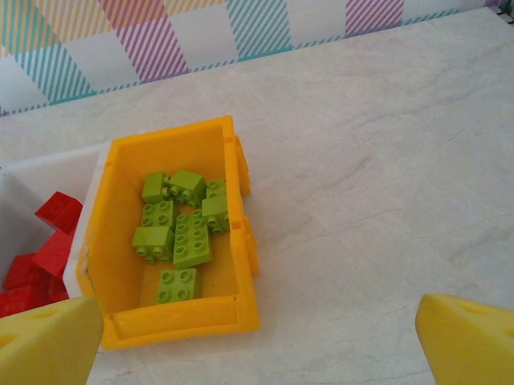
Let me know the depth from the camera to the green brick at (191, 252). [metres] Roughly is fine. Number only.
0.27

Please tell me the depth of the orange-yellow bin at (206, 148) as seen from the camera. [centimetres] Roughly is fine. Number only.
31

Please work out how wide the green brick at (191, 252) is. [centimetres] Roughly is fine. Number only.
3

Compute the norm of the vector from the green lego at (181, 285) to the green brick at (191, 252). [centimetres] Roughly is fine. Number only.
3

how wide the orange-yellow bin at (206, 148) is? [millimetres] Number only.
124

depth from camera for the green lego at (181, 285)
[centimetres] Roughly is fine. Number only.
26

